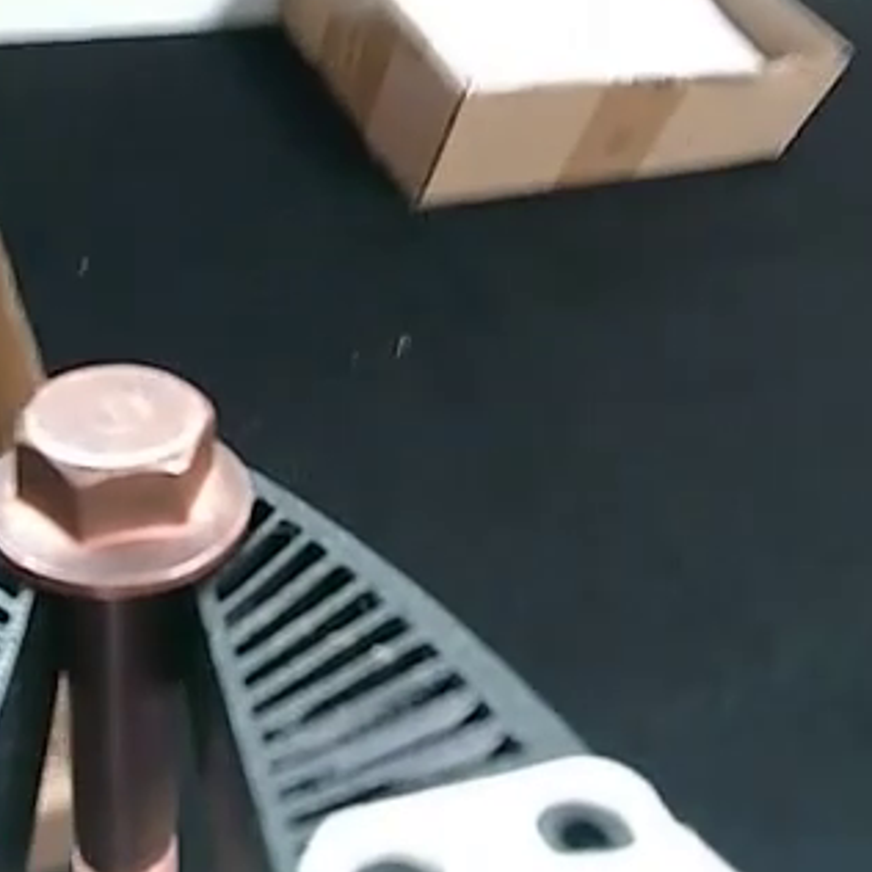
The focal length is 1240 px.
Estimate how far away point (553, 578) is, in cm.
36.0
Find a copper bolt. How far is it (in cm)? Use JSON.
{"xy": [117, 503], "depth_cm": 10.5}
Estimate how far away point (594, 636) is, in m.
0.347
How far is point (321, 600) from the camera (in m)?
0.101
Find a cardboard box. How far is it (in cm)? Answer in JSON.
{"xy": [453, 139], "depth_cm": 45.8}
